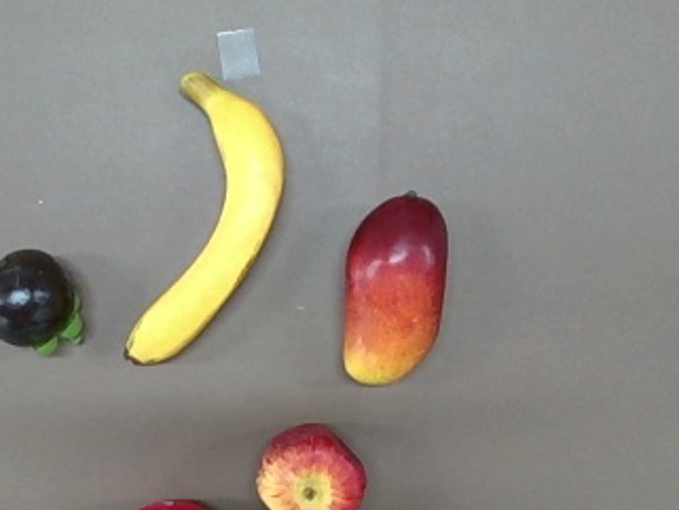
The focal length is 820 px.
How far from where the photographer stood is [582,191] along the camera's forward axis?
22.08 inches

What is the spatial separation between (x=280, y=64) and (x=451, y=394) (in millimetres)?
246

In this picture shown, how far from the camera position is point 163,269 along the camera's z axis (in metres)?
0.547

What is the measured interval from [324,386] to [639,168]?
0.821 ft

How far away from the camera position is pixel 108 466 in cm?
55.1

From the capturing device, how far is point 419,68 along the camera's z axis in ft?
1.806

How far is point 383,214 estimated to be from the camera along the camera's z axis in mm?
514

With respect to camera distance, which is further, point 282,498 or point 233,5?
point 233,5

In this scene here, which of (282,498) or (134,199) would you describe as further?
(134,199)

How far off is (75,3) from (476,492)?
422 mm

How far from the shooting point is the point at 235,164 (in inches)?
20.23

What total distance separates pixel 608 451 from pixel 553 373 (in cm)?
6.9

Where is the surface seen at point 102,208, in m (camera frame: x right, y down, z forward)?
(-0.158, -0.031, 0.543)

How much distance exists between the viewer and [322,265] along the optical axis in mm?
553

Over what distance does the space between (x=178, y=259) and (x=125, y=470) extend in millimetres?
153

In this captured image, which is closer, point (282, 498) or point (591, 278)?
point (282, 498)

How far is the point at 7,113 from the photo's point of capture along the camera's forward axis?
1.757 ft

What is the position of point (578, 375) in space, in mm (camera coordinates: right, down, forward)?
(162, 83, 567)

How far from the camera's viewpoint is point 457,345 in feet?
1.842

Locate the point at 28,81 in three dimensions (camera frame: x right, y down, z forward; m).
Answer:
(-0.202, -0.112, 0.535)

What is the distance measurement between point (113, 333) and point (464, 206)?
0.250 metres
